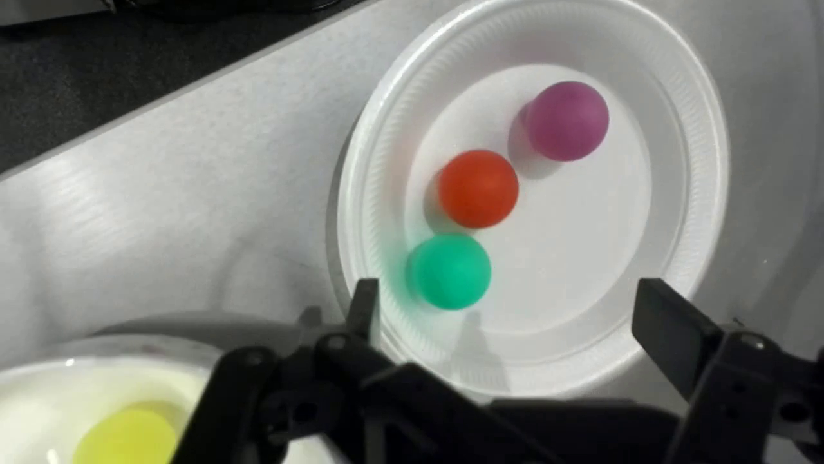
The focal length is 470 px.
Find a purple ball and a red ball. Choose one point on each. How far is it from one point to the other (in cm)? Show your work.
Purple ball: pixel (568, 121), depth ≈ 22.2 cm
Red ball: pixel (478, 189), depth ≈ 22.3 cm
Gap in the image plane ≈ 5.3 cm
Depth gap = 22.3 − 22.2 = 0.1 cm
Distance = √(gap in the image plane² + depth gap²) = √(5.3² + 0.1²) = 5.3 cm
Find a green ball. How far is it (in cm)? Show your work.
Pixel: (451, 271)
Opposite edges: (448, 233), (448, 310)
Size in pixels = 310 − 233 = 77 px
Real size ≈ 3.8 cm
Distance from the camera = focal length × real size / size in pixels = 470 × 3.8 / 77 = 23.2 cm
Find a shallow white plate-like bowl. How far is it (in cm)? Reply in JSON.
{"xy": [700, 161], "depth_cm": 26.1}
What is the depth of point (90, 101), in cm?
87.6
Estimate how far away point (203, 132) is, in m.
0.216
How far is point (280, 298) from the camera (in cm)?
24.3
